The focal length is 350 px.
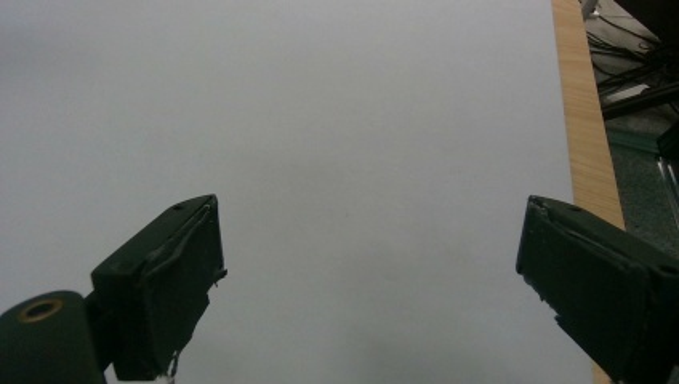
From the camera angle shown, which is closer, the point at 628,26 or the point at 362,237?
the point at 362,237

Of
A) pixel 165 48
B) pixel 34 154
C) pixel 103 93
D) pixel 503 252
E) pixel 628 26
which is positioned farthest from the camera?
pixel 628 26

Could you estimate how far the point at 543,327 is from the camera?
155mm

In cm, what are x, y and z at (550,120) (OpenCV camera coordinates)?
(14.3, -4.9, 23.3)

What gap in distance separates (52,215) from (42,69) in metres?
0.135

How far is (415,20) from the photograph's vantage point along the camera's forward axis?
0.995 ft

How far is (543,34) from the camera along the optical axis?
30.0cm

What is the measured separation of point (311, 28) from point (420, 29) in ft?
0.303

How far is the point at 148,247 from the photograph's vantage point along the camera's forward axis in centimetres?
6.8

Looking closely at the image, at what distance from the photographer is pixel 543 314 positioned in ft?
0.518

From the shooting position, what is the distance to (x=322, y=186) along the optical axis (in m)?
0.195

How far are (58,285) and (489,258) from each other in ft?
0.672

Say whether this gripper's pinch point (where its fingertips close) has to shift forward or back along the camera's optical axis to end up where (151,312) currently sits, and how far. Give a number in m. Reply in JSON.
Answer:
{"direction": "back", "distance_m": 0.049}

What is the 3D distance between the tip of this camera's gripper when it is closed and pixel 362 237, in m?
0.067

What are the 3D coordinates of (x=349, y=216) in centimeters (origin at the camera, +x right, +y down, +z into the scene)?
(0.6, 1.3, 18.4)

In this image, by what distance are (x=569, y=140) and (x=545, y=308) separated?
15.1cm

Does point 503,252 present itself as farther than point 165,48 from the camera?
No

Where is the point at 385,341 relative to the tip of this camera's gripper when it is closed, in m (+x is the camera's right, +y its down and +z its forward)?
(0.011, 0.056, 0.037)

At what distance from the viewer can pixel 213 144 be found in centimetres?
20.9

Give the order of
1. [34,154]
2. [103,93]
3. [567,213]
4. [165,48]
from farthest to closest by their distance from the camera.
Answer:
1. [165,48]
2. [103,93]
3. [34,154]
4. [567,213]

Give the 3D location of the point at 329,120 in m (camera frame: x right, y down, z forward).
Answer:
(-0.006, -0.047, 0.225)

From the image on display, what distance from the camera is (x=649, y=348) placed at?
0.062 m

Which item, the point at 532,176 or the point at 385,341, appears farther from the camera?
the point at 532,176

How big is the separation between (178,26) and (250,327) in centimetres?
25.6

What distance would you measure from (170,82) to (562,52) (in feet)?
1.142

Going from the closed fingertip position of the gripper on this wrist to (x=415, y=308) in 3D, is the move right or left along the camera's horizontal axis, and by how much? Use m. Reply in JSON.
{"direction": "right", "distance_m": 0.026}

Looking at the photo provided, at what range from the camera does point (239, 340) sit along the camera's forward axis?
5.82 inches
